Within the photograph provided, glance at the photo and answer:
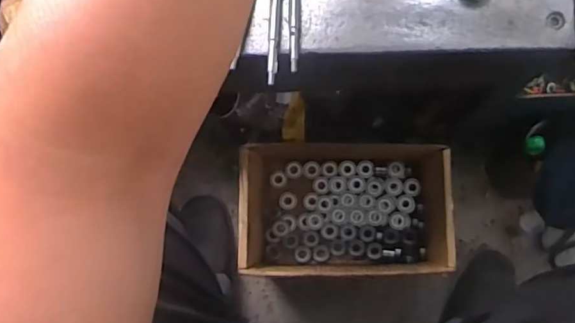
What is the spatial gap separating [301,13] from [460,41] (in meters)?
0.165

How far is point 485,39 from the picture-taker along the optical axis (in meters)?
0.498

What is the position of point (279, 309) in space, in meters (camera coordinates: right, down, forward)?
(-0.012, 0.257, 0.876)

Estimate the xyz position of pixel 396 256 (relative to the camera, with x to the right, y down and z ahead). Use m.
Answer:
(0.181, 0.157, 0.816)

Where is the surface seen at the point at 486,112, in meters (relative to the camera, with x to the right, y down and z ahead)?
(0.298, -0.074, 0.729)

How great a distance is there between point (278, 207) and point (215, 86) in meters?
0.628

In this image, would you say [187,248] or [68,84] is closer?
[68,84]

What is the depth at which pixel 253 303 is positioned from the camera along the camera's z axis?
872 millimetres

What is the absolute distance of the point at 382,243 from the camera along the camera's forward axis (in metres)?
0.839

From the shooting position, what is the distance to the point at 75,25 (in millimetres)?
196

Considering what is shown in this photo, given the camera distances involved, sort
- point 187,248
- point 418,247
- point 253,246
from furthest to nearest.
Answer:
point 418,247 > point 253,246 > point 187,248

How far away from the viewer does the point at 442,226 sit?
0.706 m

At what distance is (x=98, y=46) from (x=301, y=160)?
71.4 centimetres

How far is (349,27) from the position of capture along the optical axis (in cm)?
51.0

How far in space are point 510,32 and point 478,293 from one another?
51.0cm

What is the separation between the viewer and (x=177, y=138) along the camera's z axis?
0.249m

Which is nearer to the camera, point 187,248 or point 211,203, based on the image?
point 187,248

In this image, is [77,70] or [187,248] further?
[187,248]

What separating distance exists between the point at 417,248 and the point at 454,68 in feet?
1.025

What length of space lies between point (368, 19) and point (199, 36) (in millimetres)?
319

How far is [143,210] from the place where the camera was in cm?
23.9

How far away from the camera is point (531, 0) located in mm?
503

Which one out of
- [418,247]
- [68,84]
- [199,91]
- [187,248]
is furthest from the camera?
[418,247]
